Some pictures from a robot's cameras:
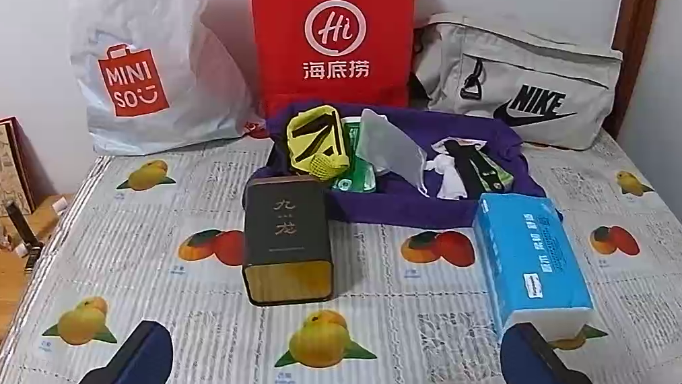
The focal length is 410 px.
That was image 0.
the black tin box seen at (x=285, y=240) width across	0.079 meters
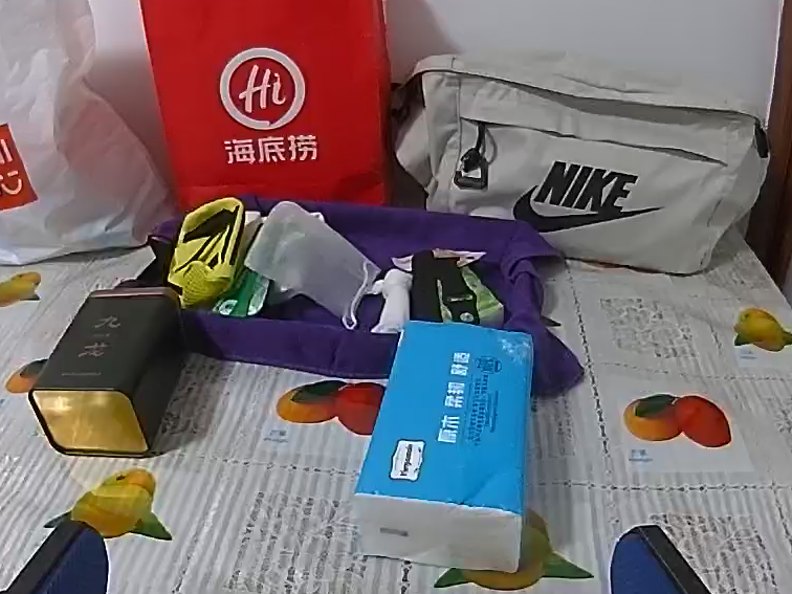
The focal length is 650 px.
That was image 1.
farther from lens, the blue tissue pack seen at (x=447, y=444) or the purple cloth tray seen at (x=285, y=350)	the purple cloth tray
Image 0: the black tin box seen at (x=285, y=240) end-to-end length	0.133 meters
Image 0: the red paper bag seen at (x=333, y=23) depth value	0.537 meters
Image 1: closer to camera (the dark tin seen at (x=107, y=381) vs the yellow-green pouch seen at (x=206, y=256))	the dark tin
